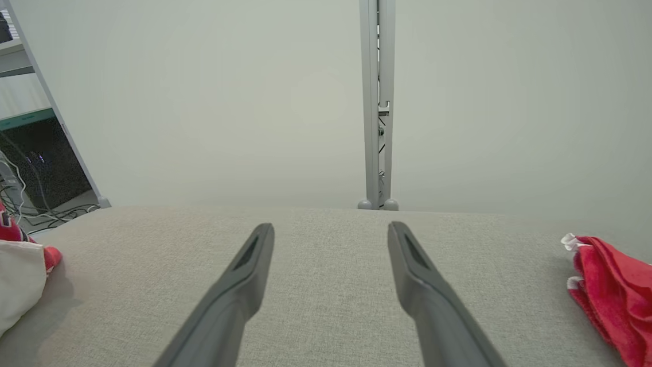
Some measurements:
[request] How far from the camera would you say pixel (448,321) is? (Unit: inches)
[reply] Somewhere near 2.6 in.
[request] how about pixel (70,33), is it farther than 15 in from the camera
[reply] yes
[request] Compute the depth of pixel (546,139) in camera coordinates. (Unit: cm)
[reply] The camera is 63.1 cm from pixel (546,139).
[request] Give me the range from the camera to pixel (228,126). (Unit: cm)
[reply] The depth is 79.7 cm.
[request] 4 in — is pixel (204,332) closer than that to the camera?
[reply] yes
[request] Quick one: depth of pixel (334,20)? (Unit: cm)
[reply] 63.9 cm or so.
